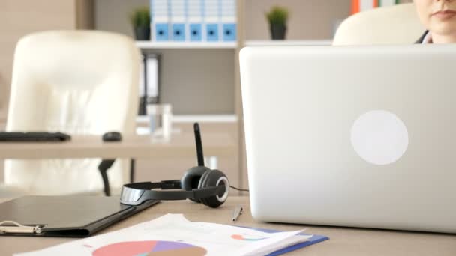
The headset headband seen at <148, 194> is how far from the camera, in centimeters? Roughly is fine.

Around 160 cm

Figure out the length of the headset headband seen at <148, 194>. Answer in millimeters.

Around 177 mm

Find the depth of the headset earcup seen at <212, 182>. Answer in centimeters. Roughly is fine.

Around 165 cm

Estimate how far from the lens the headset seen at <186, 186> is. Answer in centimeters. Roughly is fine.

Around 169 cm

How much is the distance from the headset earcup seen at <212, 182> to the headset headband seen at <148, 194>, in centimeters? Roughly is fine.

Around 12 cm

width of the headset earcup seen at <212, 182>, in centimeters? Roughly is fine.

Around 7 cm

